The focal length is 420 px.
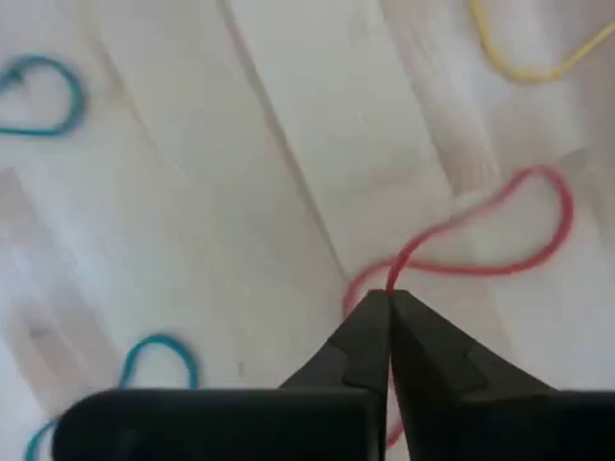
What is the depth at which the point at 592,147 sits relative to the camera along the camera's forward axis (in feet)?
0.416

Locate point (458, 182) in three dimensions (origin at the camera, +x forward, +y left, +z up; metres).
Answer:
(0.136, -0.051, 0.016)

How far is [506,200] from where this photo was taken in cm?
13.4

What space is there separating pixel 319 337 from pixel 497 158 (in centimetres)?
8.9

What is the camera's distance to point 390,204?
0.141m

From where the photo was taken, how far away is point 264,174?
0.148 m

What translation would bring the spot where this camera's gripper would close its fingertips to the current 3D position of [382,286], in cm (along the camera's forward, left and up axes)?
(3.9, -0.5, 0.0)

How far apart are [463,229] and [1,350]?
0.185 meters

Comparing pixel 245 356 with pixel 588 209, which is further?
pixel 245 356

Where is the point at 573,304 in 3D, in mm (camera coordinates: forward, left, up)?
(135, -92, -26)

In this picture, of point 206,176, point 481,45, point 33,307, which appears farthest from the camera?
point 33,307

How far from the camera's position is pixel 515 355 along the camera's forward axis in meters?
0.141

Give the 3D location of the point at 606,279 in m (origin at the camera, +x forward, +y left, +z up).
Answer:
(0.132, -0.102, -0.017)

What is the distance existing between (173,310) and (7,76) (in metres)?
0.102

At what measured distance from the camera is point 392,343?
88 mm

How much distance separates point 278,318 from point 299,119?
7.1 cm

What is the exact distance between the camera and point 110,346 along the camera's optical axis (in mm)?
169

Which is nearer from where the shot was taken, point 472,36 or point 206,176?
point 472,36

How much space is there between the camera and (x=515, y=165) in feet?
0.433

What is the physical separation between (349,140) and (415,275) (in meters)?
0.052

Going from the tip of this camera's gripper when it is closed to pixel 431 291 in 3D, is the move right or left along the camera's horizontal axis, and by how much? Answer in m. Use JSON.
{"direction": "right", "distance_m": 0.022}

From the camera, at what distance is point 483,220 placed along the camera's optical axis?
136 millimetres

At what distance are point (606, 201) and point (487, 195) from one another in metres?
0.039

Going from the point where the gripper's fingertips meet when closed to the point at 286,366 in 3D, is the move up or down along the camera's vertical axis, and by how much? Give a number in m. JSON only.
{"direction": "down", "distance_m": 0.032}

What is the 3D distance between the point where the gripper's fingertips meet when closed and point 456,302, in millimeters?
47

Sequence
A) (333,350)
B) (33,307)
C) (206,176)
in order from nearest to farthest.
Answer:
(333,350)
(206,176)
(33,307)

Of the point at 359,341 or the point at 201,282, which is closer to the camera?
the point at 359,341
